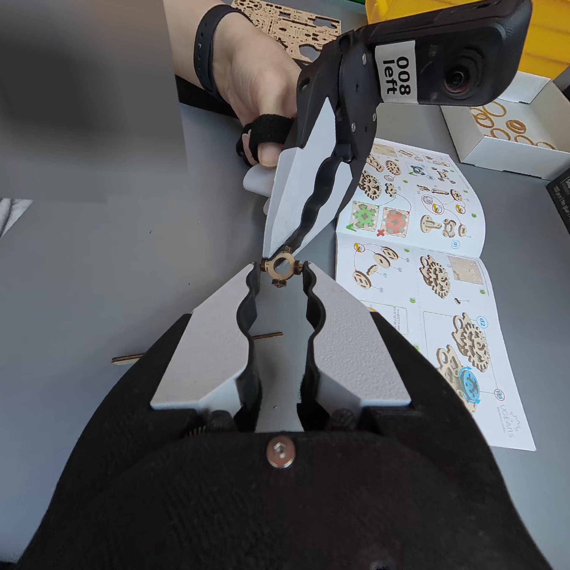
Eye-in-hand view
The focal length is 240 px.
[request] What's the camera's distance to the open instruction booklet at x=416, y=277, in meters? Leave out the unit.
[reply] 0.204
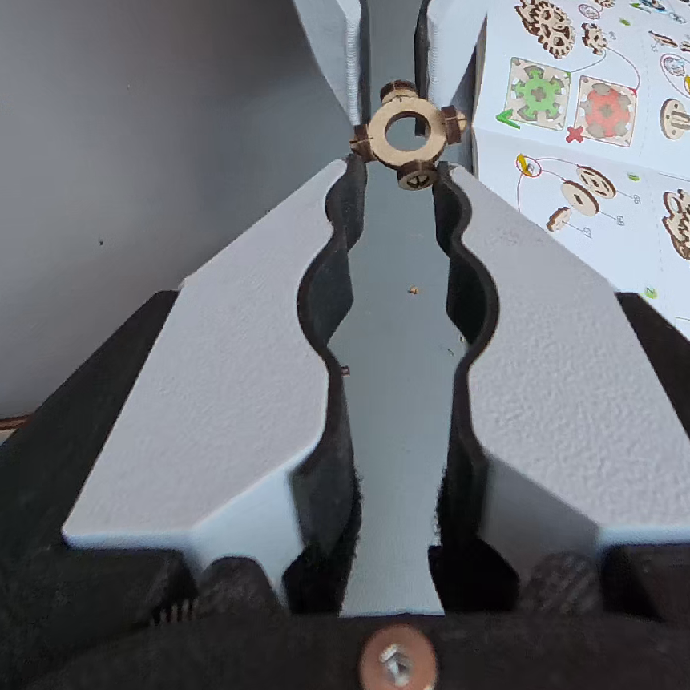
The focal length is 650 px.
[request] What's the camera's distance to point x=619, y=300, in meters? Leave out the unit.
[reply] 0.090
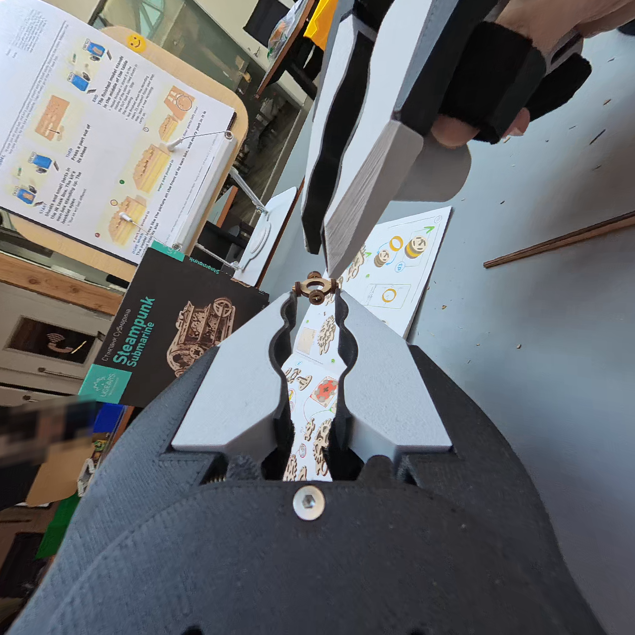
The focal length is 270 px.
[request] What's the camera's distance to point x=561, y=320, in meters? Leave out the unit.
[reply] 0.128
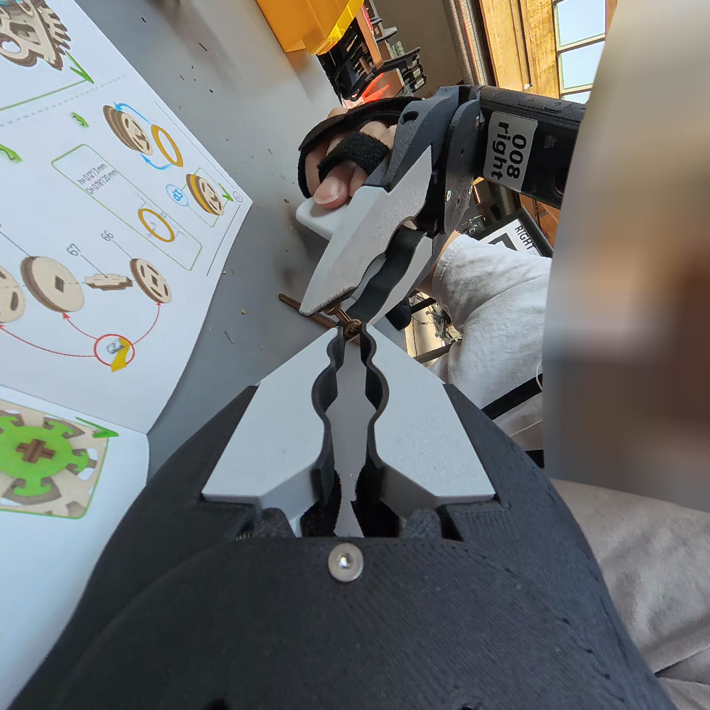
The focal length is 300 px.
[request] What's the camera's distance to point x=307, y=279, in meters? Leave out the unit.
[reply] 0.218
